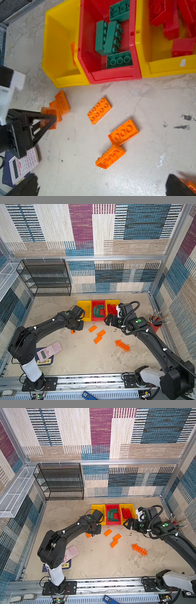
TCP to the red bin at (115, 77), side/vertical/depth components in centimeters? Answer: right 3.1, then up 1.9, then forward 21.0
